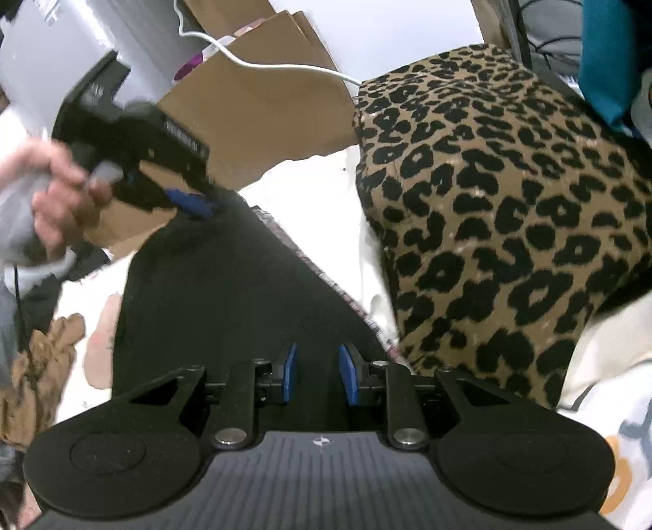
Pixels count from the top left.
Operator: What's the range from the camera to point x=461, y=412? Roughly is fine.
Robot: About 6 centimetres.
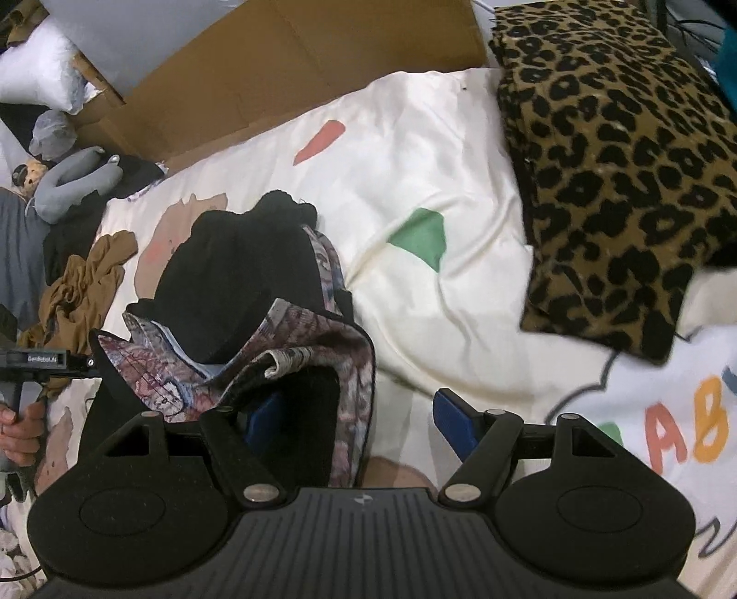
Operator: What's the range from the camera to point x=401, y=316? Roughly is fine.
Robot: About 22 centimetres.
